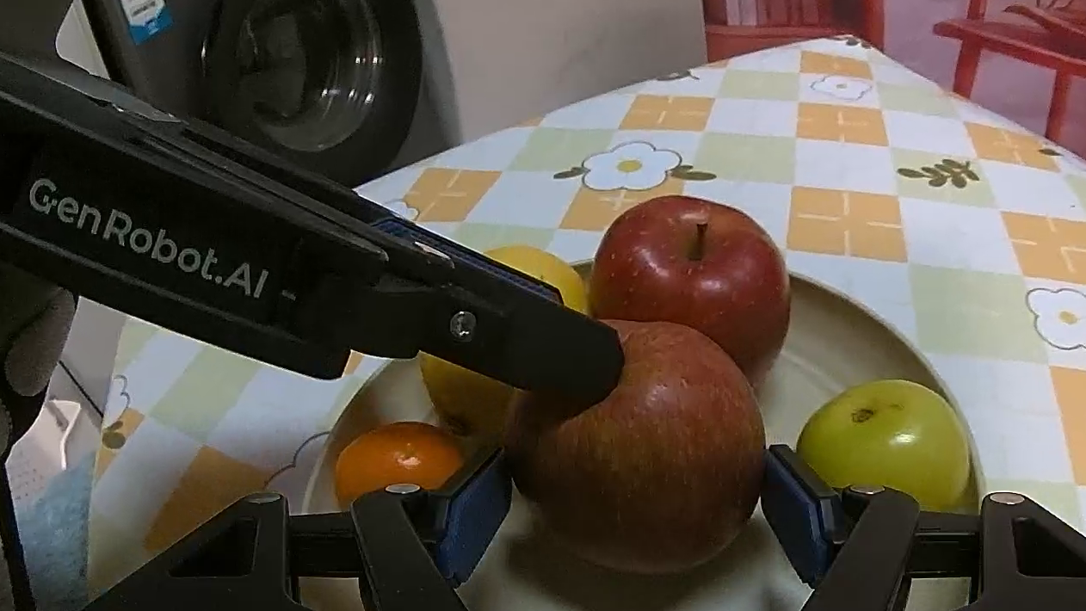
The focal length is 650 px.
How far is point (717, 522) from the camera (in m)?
0.13
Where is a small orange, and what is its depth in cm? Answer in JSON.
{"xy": [418, 453], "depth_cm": 17.5}
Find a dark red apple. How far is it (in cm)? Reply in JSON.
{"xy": [648, 480], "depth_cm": 11.9}
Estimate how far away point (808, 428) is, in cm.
16.3
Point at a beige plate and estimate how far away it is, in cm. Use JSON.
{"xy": [524, 585], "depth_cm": 17.2}
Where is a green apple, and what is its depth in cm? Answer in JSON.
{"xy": [882, 434], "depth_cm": 14.8}
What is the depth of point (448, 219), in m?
0.34
